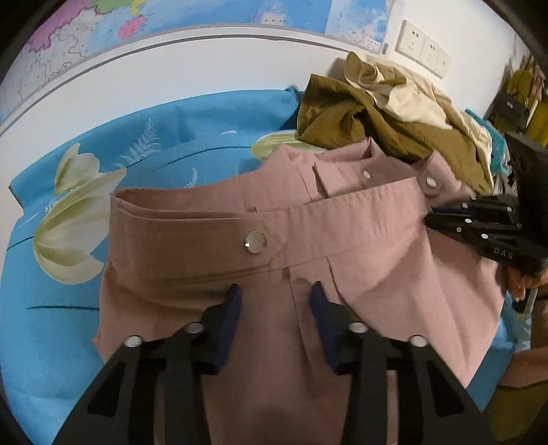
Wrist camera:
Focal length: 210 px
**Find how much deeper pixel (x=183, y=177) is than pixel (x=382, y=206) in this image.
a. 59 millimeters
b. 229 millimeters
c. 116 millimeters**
a

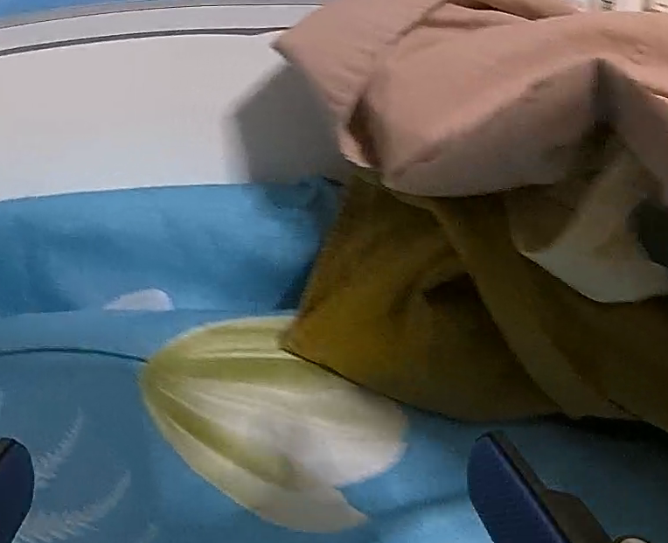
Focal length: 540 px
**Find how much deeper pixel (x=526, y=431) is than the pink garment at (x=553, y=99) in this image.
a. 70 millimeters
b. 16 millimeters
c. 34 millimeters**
a

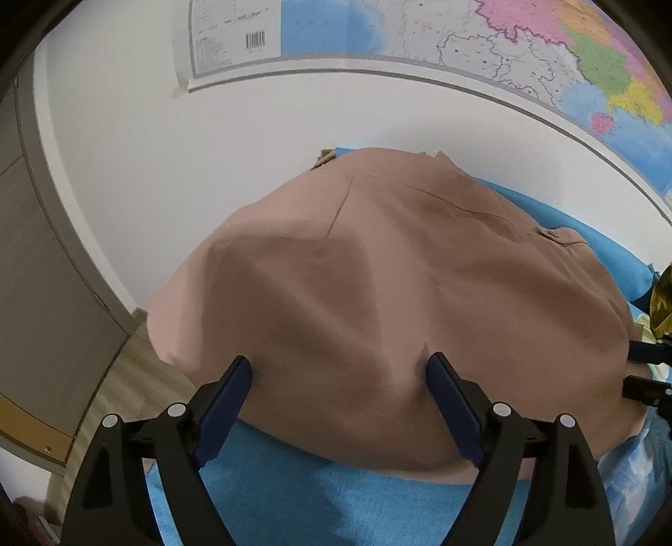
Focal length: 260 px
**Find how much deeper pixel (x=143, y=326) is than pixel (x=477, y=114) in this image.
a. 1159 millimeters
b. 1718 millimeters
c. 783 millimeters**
c

